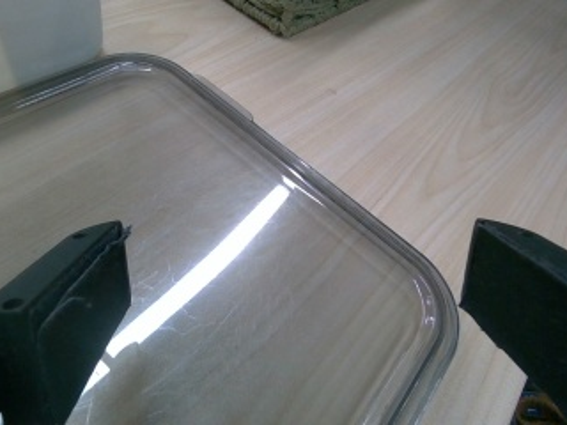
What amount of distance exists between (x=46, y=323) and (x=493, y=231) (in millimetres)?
89

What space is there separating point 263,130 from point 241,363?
0.371 feet

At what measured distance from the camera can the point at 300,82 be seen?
22.6 centimetres

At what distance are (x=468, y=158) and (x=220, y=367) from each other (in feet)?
0.586

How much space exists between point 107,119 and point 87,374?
0.436 ft

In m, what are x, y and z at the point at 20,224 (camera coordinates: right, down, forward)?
(-0.097, 0.004, 0.135)

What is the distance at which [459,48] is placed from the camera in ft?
0.974

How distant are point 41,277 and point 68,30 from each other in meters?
0.150

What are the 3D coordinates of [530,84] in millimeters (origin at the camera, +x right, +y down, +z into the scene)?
(180, -94, 292)

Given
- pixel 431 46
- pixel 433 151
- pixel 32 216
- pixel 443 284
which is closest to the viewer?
pixel 32 216

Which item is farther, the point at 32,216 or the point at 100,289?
the point at 32,216

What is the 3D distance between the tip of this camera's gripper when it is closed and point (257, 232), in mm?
47

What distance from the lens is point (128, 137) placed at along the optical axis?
0.560 ft

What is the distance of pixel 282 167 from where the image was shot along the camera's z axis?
0.602 ft

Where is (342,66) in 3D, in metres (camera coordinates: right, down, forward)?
(0.037, -0.093, 0.246)

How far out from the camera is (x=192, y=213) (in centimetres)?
15.6

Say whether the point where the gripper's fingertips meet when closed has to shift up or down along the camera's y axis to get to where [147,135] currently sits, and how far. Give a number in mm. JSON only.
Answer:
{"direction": "up", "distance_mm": 43}

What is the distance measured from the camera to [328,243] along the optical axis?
0.541ft

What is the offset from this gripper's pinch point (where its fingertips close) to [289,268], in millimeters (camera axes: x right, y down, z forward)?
(0, 15, 39)

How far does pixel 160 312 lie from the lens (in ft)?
0.426

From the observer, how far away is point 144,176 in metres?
0.161

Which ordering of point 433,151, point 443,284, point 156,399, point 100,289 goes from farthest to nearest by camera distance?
point 433,151 > point 443,284 > point 156,399 > point 100,289

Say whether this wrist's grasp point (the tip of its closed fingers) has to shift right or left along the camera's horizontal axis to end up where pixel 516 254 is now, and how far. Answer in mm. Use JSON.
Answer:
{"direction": "right", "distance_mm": 44}

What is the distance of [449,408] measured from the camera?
137mm

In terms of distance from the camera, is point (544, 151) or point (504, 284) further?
point (544, 151)

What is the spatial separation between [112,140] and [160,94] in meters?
0.039

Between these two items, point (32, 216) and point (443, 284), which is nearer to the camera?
point (32, 216)
